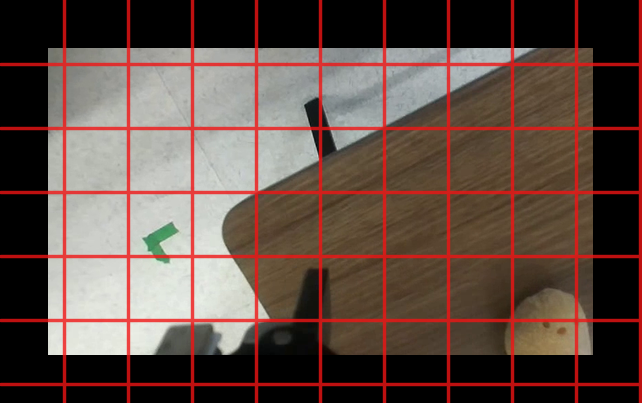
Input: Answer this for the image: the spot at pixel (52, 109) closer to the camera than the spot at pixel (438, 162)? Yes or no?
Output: no
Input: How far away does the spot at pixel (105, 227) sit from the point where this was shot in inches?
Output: About 42.0 inches.
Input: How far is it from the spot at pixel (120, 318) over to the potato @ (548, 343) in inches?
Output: 40.7 inches or so.
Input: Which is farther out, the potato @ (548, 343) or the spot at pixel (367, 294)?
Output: The farther one is the spot at pixel (367, 294).
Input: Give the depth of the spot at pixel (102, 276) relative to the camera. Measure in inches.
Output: Maybe 42.8 inches.
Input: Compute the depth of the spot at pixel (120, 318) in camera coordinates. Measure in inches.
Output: It's roughly 43.3 inches from the lens.
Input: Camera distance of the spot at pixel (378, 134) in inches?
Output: Depth: 9.9 inches.
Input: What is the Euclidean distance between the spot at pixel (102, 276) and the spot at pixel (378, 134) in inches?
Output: That's roughly 38.4 inches.
